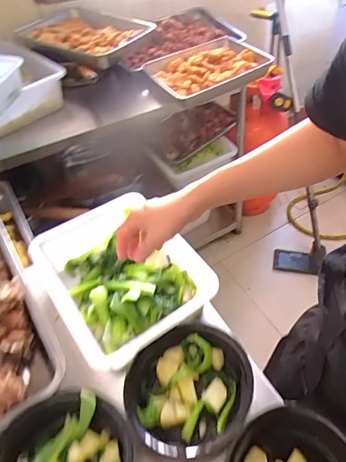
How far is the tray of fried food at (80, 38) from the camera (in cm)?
118.7
